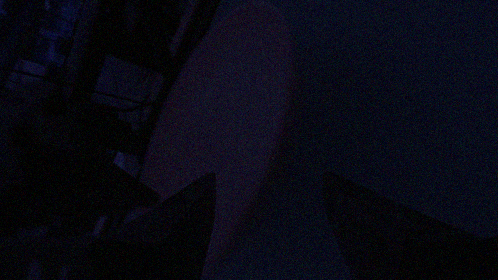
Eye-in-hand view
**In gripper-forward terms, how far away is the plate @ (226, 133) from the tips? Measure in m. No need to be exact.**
0.08 m

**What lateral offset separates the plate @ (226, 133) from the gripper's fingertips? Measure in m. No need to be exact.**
left by 0.03 m

